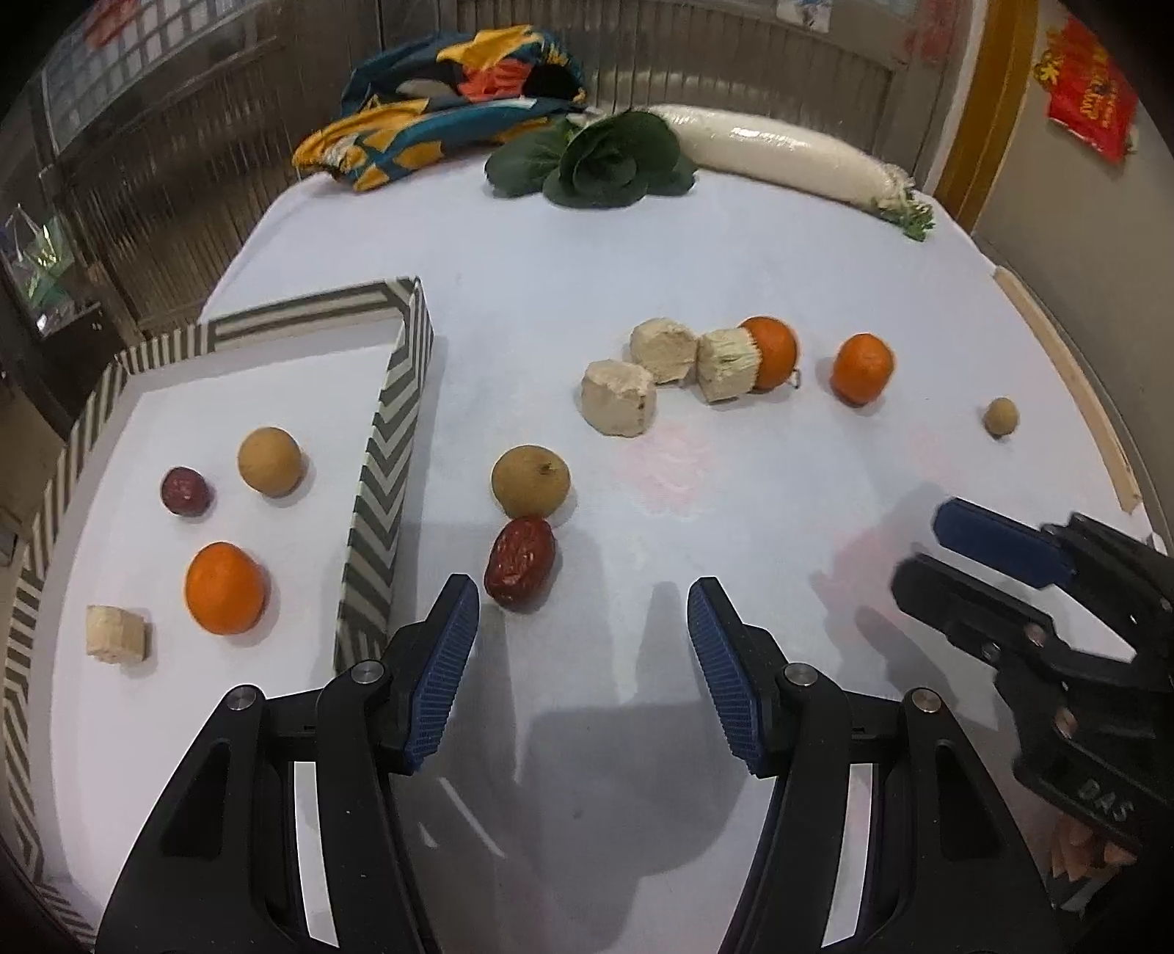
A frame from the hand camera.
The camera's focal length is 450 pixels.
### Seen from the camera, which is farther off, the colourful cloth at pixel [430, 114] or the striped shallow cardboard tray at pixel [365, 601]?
the colourful cloth

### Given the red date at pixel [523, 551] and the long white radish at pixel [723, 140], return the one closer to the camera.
the red date

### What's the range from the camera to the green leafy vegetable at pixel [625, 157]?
294 mm

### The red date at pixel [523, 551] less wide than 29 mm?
yes

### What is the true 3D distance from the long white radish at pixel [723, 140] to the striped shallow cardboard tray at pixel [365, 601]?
444 mm

